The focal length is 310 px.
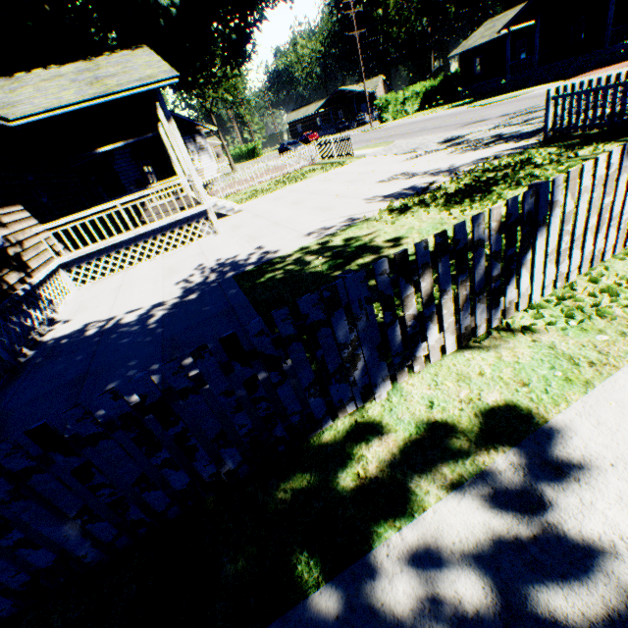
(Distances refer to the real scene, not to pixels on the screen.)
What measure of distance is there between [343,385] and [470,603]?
1.47 m

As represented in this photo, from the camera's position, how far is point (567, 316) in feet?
10.2

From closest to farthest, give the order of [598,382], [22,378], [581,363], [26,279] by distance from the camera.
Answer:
1. [598,382]
2. [581,363]
3. [22,378]
4. [26,279]

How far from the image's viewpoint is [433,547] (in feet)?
6.15

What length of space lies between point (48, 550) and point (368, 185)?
1142 centimetres

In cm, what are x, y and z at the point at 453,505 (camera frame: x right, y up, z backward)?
(90, -124, -202)

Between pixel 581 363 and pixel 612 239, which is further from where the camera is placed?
pixel 612 239

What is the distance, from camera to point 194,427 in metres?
3.31

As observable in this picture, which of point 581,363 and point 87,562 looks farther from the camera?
point 581,363

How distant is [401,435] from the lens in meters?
2.55

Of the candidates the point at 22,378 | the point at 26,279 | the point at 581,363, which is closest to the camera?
the point at 581,363

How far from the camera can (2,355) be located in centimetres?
576

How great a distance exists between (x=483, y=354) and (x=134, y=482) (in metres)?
3.09

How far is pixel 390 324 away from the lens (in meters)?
2.61

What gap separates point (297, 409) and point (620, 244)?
4.12 meters

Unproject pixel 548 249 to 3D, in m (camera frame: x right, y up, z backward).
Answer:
(2.31, 0.63, -3.10)

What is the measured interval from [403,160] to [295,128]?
66.9 m

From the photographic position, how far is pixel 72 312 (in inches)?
325

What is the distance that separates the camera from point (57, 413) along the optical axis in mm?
4305

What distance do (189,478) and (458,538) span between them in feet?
6.12

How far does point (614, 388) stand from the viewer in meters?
2.38

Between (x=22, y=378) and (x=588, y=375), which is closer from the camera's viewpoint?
(x=588, y=375)

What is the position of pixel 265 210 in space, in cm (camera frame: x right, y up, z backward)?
(-197, 419, -1271)
